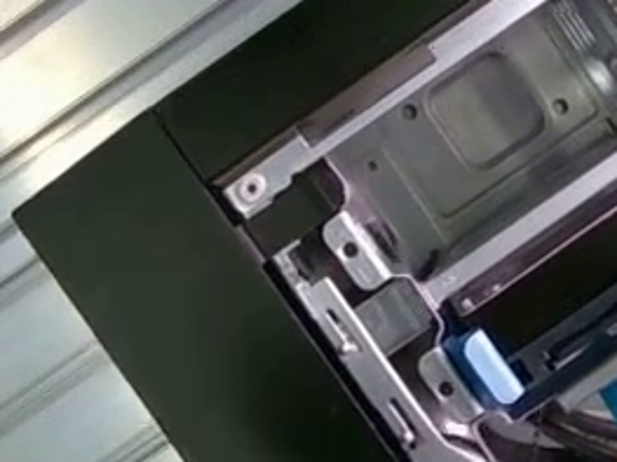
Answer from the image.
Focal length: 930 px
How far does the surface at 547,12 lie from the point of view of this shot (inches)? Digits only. 13.4
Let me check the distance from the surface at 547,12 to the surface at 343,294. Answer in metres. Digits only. 0.188
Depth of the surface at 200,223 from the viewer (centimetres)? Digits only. 18.6
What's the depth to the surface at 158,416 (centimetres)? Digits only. 18.8
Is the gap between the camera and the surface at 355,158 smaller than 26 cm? No
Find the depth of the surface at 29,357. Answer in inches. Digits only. 14.7
